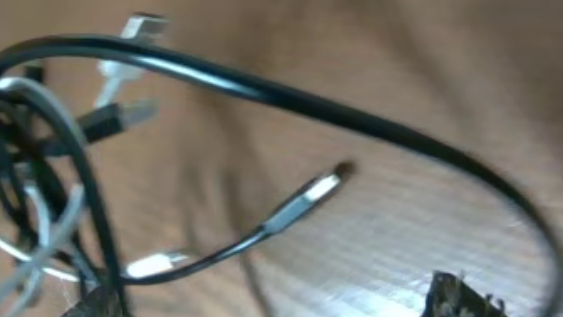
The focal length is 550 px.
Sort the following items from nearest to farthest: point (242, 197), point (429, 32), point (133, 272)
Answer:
point (429, 32) → point (242, 197) → point (133, 272)

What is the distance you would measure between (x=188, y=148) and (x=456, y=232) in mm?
126

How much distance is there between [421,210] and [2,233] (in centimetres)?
26.2

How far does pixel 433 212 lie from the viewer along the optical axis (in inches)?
7.57

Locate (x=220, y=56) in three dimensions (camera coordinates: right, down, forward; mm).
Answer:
(-28, -47, 247)

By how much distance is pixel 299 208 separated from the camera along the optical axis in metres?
0.218

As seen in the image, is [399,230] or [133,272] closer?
[399,230]

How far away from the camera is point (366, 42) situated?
20.9cm

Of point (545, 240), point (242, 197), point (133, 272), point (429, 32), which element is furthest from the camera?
point (133, 272)

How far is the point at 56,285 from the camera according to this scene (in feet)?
0.987

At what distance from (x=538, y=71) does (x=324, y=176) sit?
8.4cm

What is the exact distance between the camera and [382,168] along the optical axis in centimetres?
20.3

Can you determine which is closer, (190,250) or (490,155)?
(490,155)

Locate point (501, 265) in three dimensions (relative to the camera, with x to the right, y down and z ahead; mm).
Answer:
(71, 35, 179)

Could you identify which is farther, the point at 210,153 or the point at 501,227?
the point at 210,153

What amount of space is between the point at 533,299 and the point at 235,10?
6.48 inches

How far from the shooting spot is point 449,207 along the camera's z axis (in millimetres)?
189

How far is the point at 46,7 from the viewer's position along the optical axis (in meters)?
0.322

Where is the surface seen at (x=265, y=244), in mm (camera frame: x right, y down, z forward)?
(-7, 35, 228)

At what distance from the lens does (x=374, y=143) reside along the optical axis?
20.5 centimetres

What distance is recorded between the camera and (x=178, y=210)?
0.255m

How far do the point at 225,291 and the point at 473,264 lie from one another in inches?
4.16

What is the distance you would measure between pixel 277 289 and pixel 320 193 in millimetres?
44
